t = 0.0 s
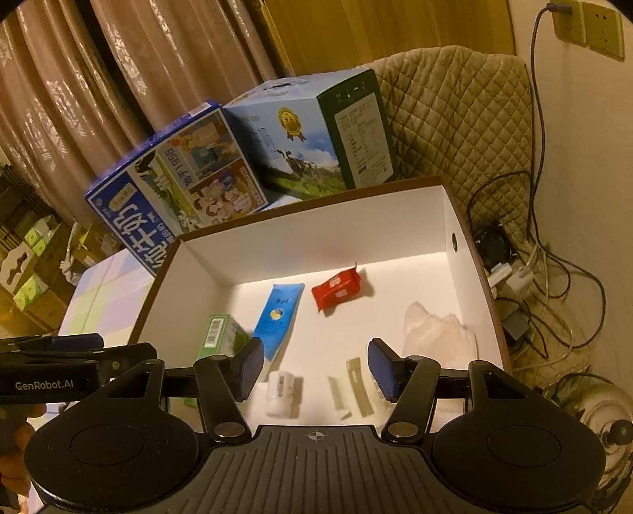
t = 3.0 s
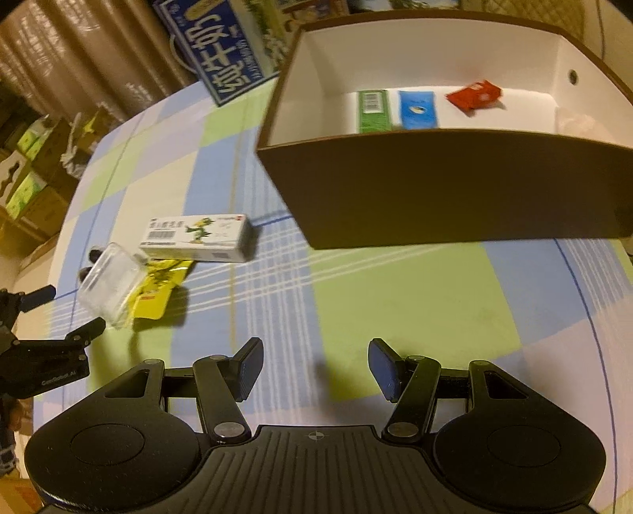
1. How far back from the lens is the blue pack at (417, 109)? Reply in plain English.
29.5cm from the camera.
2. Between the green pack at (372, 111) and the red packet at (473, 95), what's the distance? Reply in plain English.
~14.9cm
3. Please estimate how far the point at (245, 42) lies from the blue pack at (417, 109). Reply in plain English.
About 28.7cm, straight-line.
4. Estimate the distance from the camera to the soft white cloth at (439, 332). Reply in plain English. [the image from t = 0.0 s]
The camera is 23.5cm from the soft white cloth at (439, 332).
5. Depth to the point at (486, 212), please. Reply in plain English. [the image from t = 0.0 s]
Close to 63.8cm.
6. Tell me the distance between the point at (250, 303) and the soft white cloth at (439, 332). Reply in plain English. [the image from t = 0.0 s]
The distance is about 26.7cm.
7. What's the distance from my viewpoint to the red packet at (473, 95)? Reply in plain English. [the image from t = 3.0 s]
Close to 26.6cm.
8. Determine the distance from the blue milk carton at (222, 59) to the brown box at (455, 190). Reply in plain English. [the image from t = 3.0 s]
Straight line: 40.9cm.
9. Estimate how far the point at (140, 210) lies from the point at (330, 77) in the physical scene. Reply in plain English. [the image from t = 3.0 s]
Approximately 31.8cm.
